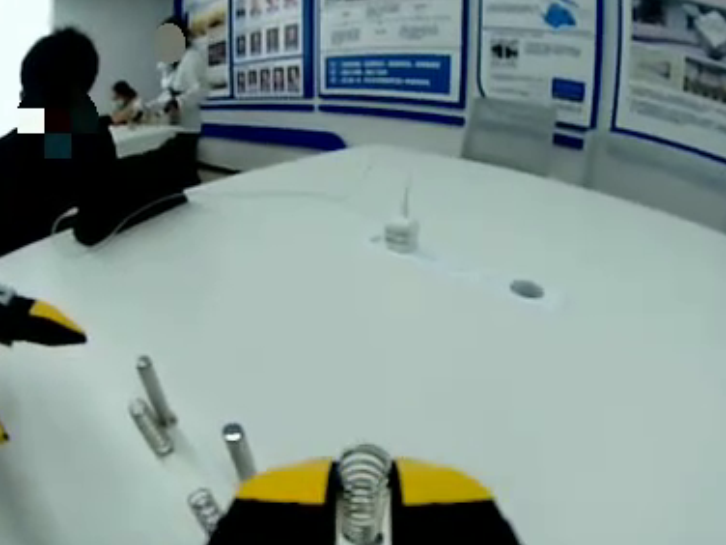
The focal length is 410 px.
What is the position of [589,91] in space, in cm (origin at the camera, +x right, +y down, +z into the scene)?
(113.4, -90.1, 165.6)

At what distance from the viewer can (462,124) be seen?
7.309 feet

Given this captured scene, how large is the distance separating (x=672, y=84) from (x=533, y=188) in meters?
1.394

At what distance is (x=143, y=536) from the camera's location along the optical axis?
0.567ft

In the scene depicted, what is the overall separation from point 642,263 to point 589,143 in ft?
1.599

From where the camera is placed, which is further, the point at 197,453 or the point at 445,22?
the point at 445,22

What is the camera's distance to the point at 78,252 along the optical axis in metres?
0.521

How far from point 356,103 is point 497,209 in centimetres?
227.1

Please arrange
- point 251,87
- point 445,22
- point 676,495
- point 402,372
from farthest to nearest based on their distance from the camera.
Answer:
point 251,87
point 445,22
point 402,372
point 676,495

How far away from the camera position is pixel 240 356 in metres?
0.328

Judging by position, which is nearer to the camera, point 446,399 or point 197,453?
point 197,453

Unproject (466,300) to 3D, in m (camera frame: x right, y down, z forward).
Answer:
(0.107, 0.029, 0.412)

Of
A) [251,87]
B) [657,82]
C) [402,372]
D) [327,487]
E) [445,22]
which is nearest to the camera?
[327,487]

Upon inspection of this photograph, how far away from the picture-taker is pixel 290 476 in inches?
3.47

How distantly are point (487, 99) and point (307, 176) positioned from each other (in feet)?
4.697

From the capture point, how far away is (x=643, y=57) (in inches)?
54.63

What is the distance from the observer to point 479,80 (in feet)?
6.669

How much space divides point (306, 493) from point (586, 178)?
1.010 meters

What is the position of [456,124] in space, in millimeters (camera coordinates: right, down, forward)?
(553, -874, 2248)

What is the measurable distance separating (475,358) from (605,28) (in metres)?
2.011

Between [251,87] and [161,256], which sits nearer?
[161,256]

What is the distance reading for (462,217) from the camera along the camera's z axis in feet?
2.085

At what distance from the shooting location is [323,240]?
0.547m
